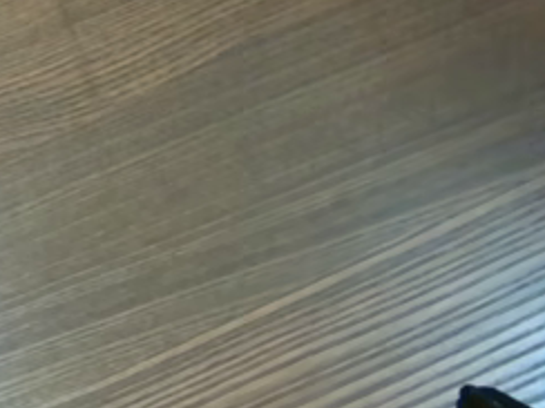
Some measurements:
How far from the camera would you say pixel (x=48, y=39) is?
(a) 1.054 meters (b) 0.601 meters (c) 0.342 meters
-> c
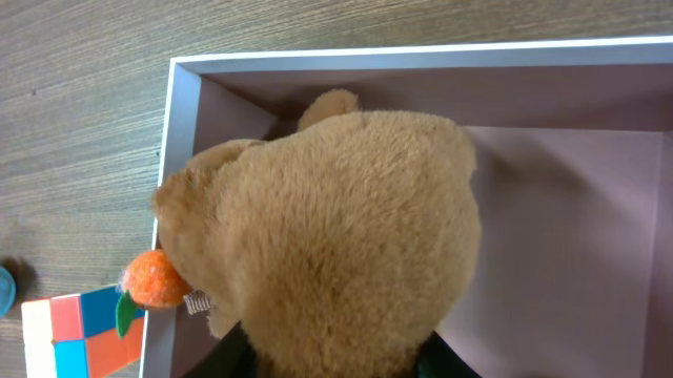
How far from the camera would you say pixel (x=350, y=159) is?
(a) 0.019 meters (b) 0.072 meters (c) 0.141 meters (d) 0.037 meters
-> b
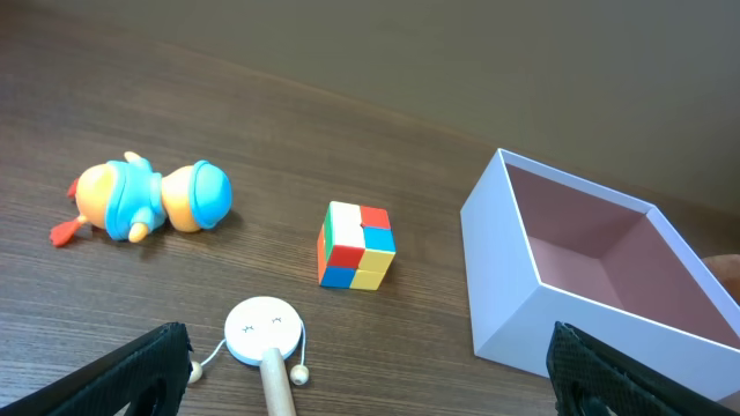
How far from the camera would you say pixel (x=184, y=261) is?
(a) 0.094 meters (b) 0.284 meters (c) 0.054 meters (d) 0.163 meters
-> b
